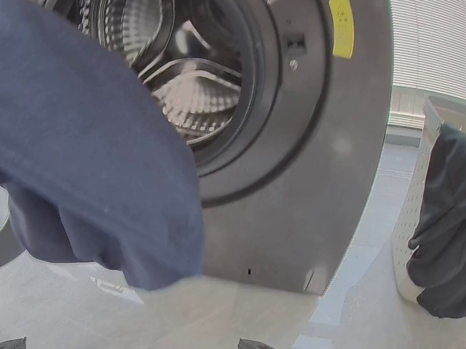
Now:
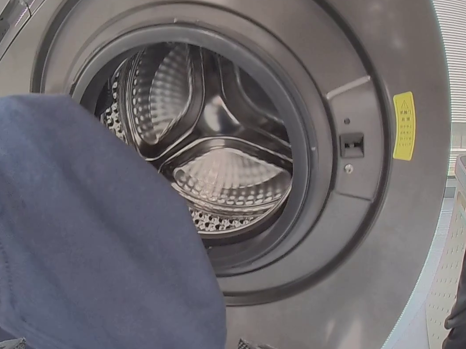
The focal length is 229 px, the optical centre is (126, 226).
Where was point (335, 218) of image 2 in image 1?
[284, 113]
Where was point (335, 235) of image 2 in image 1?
[286, 130]
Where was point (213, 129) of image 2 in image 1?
[182, 52]
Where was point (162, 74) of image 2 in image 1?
[136, 1]
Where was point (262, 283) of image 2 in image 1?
[223, 183]
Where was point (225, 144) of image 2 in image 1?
[195, 66]
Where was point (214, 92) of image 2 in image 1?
[184, 20]
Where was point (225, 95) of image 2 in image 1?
[195, 23]
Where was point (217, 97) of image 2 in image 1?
[187, 23]
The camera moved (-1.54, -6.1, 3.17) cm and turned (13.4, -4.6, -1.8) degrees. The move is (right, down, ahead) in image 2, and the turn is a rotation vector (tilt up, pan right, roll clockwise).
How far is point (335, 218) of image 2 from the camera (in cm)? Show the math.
In image 1: (284, 113)
Lens distortion: too large to triangulate
Depth ≈ 17.8 cm
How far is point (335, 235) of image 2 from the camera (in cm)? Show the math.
In image 1: (286, 130)
Lens distortion: too large to triangulate
Depth ≈ 18.4 cm
